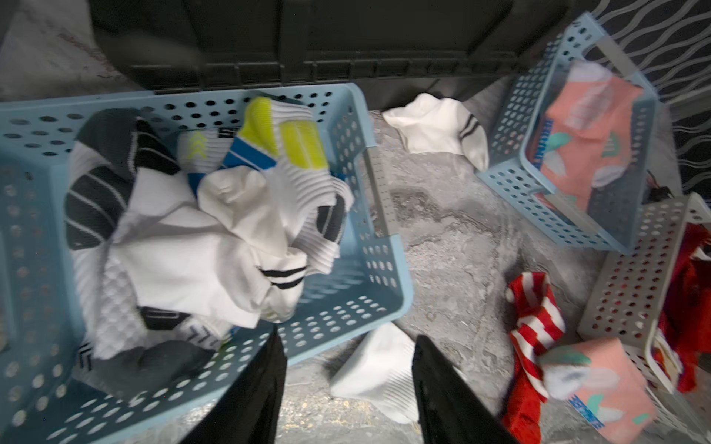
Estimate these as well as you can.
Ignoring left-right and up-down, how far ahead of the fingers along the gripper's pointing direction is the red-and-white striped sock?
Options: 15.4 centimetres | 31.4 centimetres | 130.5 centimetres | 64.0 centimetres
15.4 centimetres
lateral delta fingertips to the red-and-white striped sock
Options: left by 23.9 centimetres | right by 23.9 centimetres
right by 23.9 centimetres
